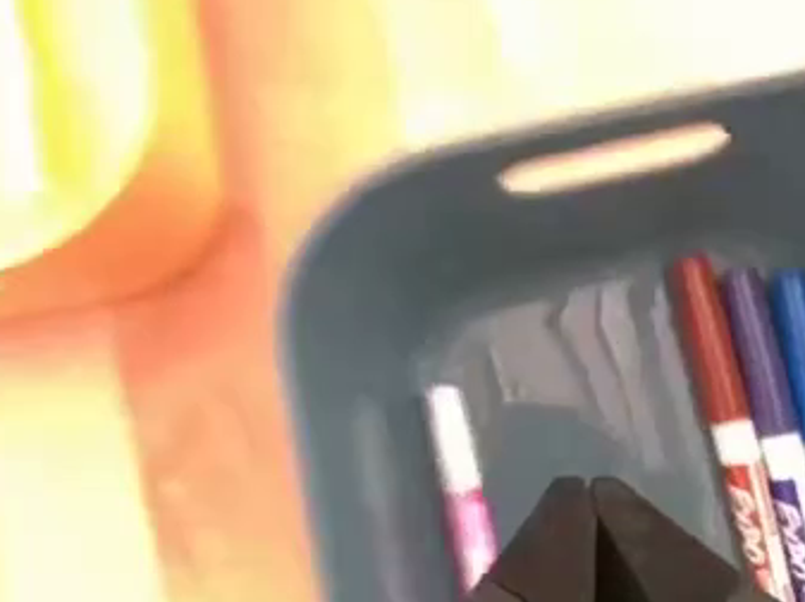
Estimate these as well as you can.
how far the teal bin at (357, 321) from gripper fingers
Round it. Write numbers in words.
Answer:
Eight centimetres
